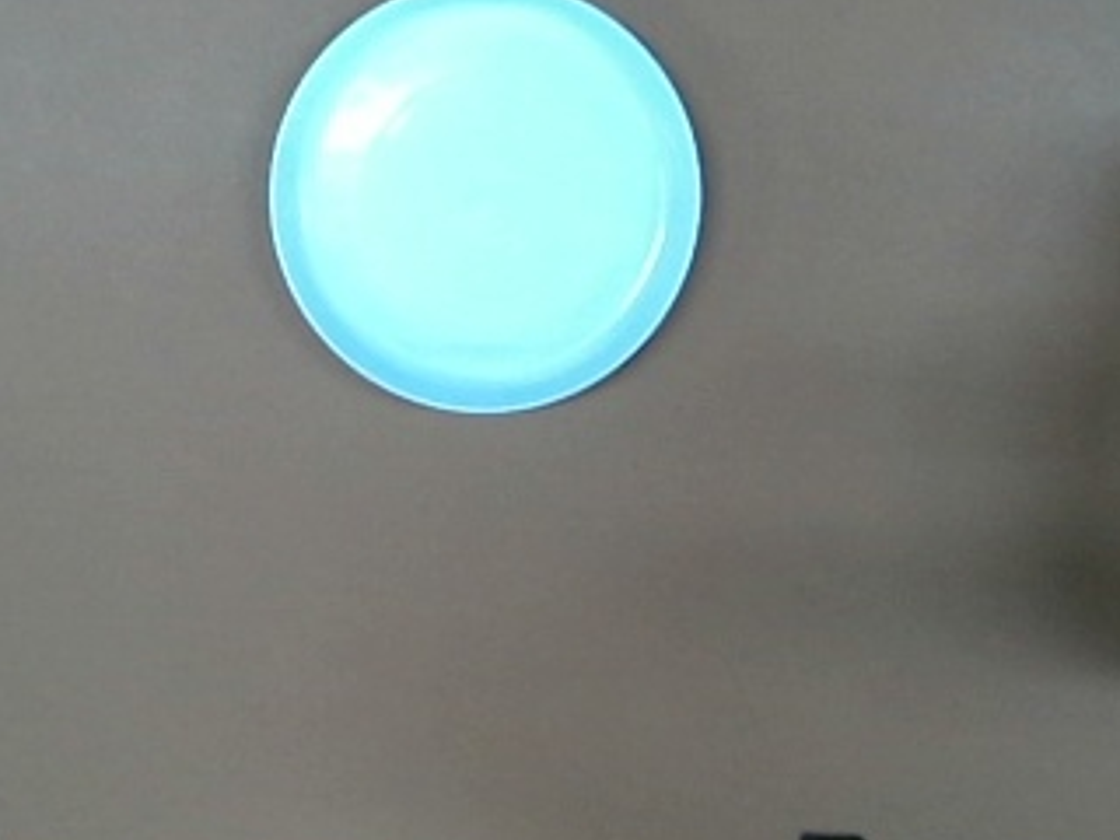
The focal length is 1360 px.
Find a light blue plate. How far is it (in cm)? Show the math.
Location: (488, 173)
Edges: (271, 196), (698, 196)
Size in the image = 698 − 271 = 427 px
True size ≈ 18.4 cm
Depth = focal length × true size / size in the image = 1360 × 18.4 / 427 = 58.6 cm
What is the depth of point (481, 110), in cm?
59.0
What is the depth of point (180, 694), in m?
0.638
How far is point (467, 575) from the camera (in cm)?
62.5
